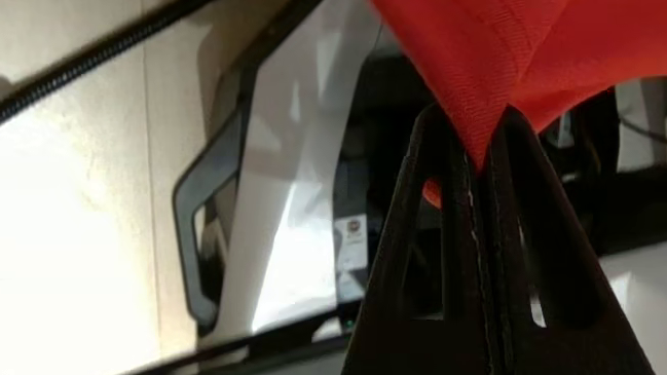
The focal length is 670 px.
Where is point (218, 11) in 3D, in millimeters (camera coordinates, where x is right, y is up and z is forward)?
(-129, 199, 760)

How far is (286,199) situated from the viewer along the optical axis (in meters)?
0.609

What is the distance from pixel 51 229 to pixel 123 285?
0.371 feet

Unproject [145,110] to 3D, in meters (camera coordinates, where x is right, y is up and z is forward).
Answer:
(-0.213, 0.089, 0.785)

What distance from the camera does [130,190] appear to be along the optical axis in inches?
32.32

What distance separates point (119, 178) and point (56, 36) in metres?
0.175

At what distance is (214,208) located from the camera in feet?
2.070

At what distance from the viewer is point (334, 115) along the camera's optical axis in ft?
1.904

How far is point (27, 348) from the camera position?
2.869ft

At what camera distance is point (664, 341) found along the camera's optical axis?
1.059ft

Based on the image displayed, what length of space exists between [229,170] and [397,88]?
165 mm

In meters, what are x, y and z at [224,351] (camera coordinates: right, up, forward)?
(-0.048, -0.074, 0.313)

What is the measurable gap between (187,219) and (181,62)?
235 millimetres

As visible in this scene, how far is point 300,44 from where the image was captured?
557mm

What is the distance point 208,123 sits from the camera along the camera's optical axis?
2.665 feet

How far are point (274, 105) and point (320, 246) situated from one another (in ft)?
0.474

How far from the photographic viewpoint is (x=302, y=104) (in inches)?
22.61
